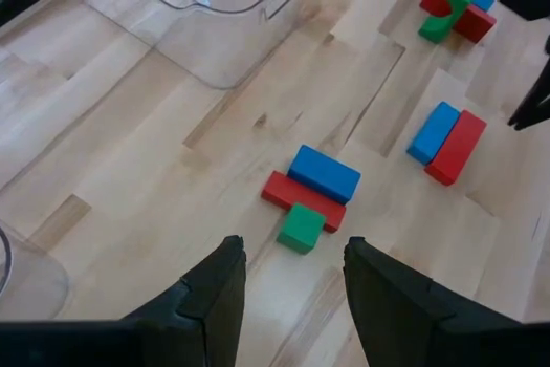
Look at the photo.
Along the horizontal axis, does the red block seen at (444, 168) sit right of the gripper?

Yes.

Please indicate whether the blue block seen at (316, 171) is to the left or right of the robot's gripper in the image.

Right.

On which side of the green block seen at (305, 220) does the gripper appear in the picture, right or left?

Left.

